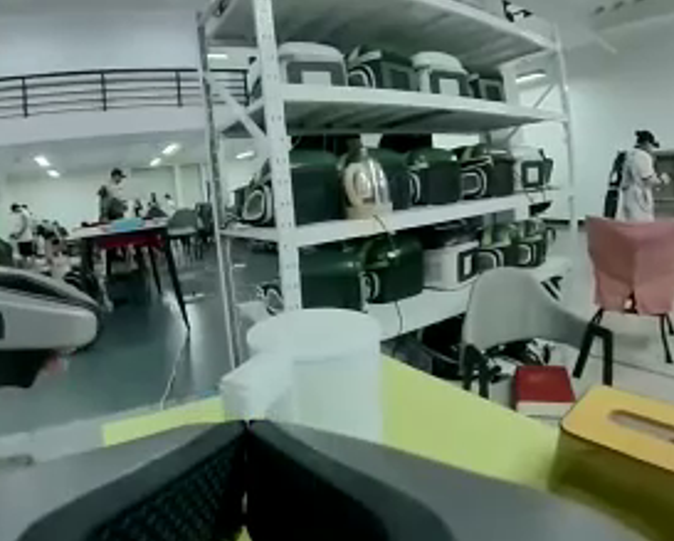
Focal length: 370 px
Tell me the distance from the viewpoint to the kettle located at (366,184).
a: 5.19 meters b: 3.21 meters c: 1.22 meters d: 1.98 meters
c: 1.22 meters
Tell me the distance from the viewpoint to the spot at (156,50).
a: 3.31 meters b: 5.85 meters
b: 5.85 meters
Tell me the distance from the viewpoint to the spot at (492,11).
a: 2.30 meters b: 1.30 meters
a: 2.30 meters
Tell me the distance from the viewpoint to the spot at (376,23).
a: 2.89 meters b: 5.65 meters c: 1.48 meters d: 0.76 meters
c: 1.48 meters
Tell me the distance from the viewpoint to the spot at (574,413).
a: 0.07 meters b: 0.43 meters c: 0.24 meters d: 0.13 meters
b: 0.43 meters
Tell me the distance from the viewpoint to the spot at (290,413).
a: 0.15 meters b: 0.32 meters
b: 0.32 meters
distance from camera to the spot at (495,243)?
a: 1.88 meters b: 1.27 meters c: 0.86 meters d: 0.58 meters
a: 1.88 meters
